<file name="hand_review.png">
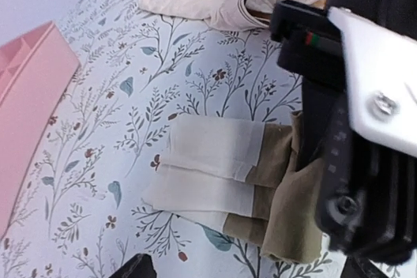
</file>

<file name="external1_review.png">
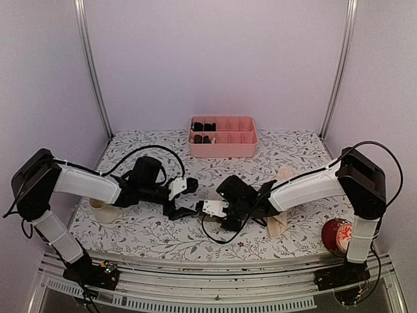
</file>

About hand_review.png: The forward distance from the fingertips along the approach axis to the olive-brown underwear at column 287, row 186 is 6.6 cm.
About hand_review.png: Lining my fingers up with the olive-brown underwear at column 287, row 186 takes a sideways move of 2.2 cm to the right.
